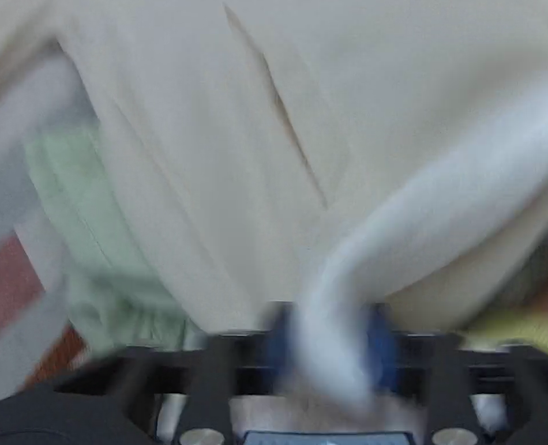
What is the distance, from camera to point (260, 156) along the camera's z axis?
0.270 meters

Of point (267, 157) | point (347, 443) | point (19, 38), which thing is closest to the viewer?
point (347, 443)

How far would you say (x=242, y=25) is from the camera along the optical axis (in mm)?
306

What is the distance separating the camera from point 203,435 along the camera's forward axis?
63 mm

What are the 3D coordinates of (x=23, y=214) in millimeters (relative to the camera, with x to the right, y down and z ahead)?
(-191, -6, 290)

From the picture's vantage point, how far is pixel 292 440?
0.062 meters

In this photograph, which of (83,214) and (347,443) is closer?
(347,443)

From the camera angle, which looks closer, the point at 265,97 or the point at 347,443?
the point at 347,443

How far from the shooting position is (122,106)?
0.291 metres

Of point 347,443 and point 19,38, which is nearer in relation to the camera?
point 347,443

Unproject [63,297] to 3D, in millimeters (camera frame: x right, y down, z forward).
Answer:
(-148, 51, 274)

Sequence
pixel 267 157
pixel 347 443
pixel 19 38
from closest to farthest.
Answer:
pixel 347 443, pixel 267 157, pixel 19 38

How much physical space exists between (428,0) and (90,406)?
358 mm

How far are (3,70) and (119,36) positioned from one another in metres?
0.128

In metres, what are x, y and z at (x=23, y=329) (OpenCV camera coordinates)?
(-0.184, 0.075, 0.269)

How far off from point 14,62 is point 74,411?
37.8 centimetres

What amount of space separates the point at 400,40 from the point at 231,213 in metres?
0.181

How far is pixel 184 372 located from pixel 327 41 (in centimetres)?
27.3

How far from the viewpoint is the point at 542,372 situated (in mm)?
74

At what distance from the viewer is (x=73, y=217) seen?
0.279m

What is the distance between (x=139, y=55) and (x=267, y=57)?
0.101m

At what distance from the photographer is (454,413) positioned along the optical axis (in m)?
0.064

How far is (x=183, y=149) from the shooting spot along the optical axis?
0.277 m
